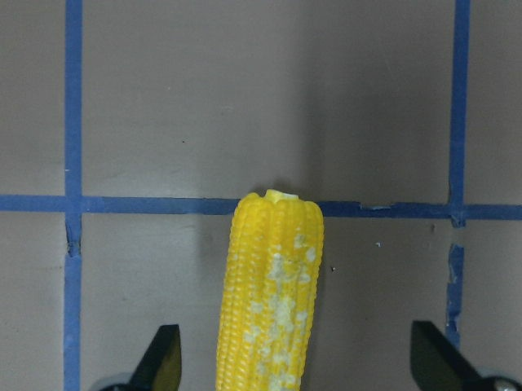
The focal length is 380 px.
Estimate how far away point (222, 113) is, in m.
0.216
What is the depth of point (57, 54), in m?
0.209
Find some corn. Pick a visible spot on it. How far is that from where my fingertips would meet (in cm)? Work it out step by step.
Where the fingertips would meet: pixel (292, 332), depth ≈ 16.0 cm
Corn: pixel (278, 230), depth ≈ 17.9 cm
Ahead = object depth - fingertip depth = 17.9 - 16.0 = 1.9 cm
Right of the fingertips ≈ -0.5 cm
Down from the fingertips ≈ -4.2 cm
Straight-line distance = √(ahead² + right² + down²) = √(1.9² + (-0.5)² + (-4.2)²) = 4.6 cm
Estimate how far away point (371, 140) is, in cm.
22.1
